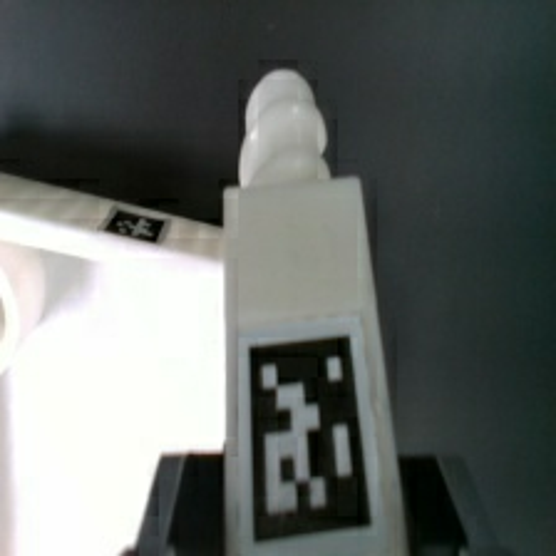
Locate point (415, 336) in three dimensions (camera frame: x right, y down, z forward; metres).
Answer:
(0.069, 0.018, 0.203)

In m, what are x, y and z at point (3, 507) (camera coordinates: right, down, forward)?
(-0.139, 0.066, 0.194)

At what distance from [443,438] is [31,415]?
210mm

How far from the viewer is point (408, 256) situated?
0.20 metres

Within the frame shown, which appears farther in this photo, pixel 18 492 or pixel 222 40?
pixel 18 492

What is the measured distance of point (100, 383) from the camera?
0.619ft

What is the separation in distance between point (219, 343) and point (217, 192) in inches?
1.65

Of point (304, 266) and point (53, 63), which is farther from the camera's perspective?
point (53, 63)

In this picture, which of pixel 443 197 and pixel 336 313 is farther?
pixel 443 197

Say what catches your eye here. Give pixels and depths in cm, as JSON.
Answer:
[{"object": "held leg", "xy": [304, 299], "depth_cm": 7.6}]

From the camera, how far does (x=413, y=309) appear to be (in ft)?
0.66

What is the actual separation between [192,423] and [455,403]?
139 mm

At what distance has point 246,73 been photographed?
0.17 meters

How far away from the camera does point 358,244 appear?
0.08 m

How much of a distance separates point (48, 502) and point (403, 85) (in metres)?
0.21

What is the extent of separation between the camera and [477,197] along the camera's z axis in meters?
0.19

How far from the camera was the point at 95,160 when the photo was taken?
6.79 inches

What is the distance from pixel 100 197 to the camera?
6.86 inches
